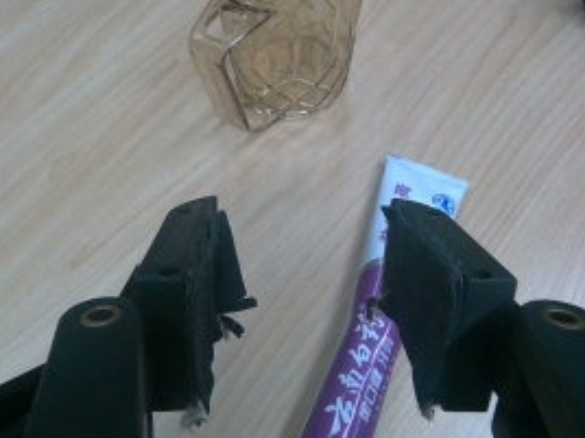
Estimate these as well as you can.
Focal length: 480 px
**Question:** Tell me the distance from the viewpoint to the spot at column 129, row 341. Roughly is fine.
**Answer:** 64 millimetres

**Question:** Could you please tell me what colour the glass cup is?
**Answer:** The glass cup is a transparent amber-brown.

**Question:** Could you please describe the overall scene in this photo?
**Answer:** A black two-fingered gripper with worn padding reaches over a light wood-grain surface. A tube with printed writing lies partly behind the right finger, and a transparent faceted glass cup with a handle sits farther back.

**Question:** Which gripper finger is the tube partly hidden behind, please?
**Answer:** The right finger

